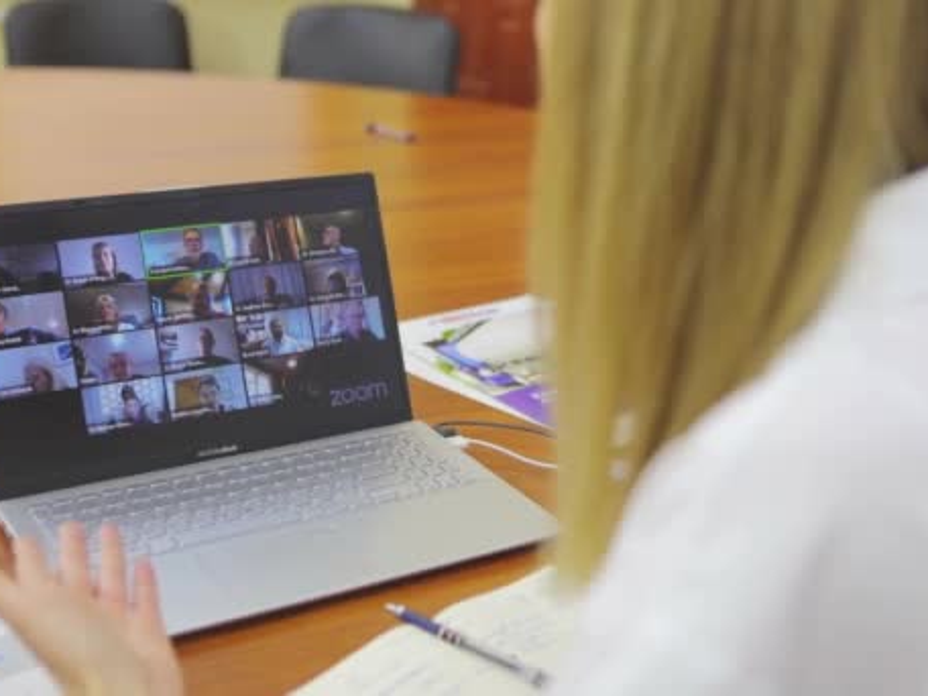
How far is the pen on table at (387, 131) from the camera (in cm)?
256.2
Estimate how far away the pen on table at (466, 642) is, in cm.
102.1
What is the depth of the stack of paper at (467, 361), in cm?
159.4
